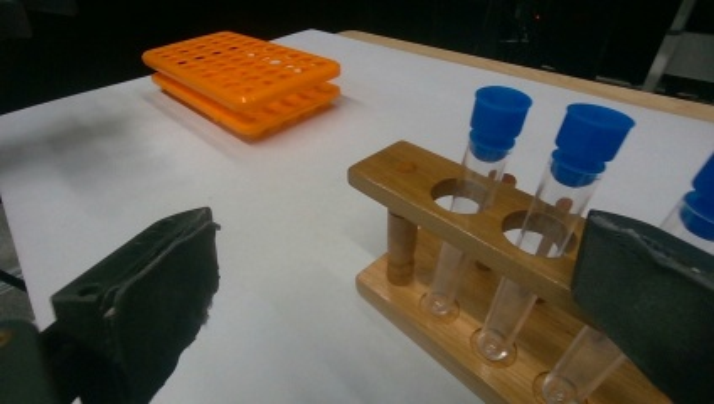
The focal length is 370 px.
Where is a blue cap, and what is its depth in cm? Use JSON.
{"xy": [502, 105], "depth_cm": 10.5}
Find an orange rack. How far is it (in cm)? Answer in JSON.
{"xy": [251, 81], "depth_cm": 35.1}
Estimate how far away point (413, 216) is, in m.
0.136
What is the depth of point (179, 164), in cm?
33.1
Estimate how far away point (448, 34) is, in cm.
150.0
